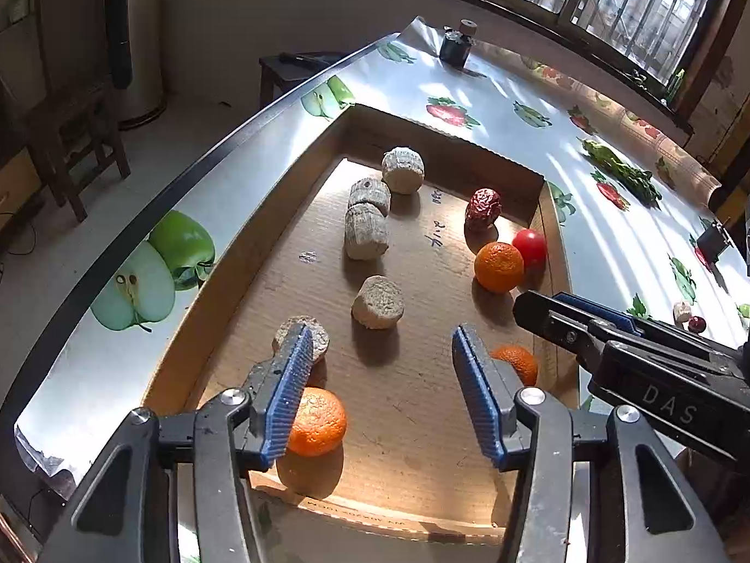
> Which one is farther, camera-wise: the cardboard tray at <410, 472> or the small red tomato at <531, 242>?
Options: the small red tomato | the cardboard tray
the small red tomato
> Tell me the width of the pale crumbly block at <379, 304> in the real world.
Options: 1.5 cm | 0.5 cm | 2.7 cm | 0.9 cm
2.7 cm
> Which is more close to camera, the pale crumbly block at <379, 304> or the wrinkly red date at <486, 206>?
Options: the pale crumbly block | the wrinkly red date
the pale crumbly block
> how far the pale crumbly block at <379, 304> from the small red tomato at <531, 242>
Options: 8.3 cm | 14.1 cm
14.1 cm
